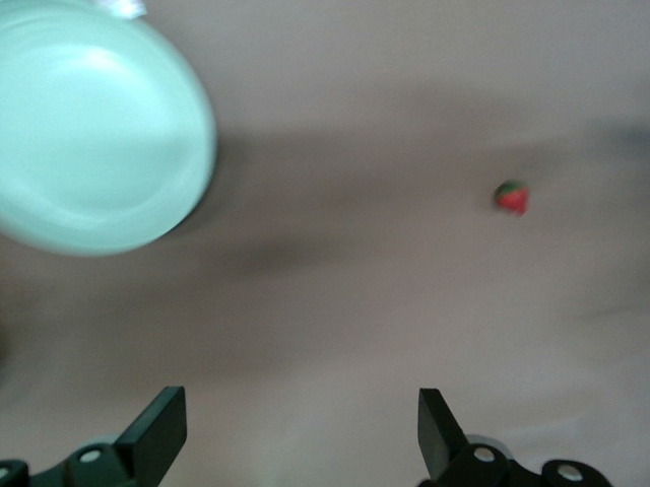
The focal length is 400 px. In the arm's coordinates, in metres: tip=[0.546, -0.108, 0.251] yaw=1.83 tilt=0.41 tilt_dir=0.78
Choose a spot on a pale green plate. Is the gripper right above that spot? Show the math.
Pale green plate: pixel (109, 132)
Where the gripper would land: (261, 203)
Gap right in the picture ~ -0.121 m
Gap up in the picture ~ 0.077 m
Picture right, in the arm's axes = (cos(yaw), sin(yaw)) = (cos(1.83), sin(1.83)) = (-0.256, 0.967)
Picture up, in the arm's axes = (-sin(yaw), cos(yaw)) = (-0.967, -0.256)
Move = gap right * picture right + gap up * picture up = -0.121 * (-0.256, 0.967) + 0.077 * (-0.967, -0.256) = (-0.043, -0.137) m
New position = tip + move = (0.546, -0.108) + (-0.043, -0.137) = (0.503, -0.245) m
Length of the move = sqrt((-0.043)**2 + (-0.137)**2) = 0.144 m
Lined up (within 0.02 m)? 0.144 >= 0.02, so no
